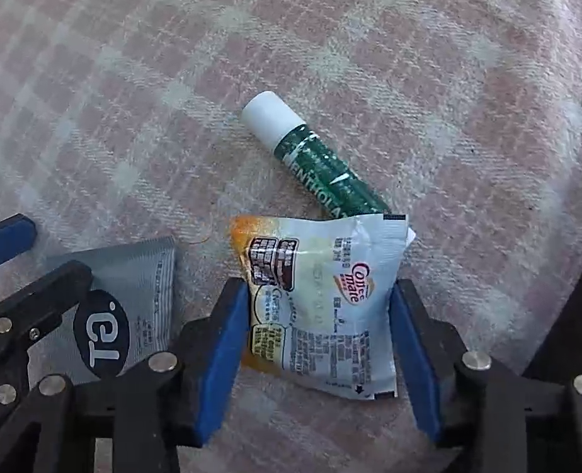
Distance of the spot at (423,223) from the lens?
0.125 m.
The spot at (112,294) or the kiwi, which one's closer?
Not in this picture.
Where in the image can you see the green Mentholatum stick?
(310,158)
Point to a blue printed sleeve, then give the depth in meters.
No blue printed sleeve visible.
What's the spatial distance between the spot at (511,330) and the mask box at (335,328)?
Not found.
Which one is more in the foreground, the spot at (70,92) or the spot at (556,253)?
The spot at (556,253).
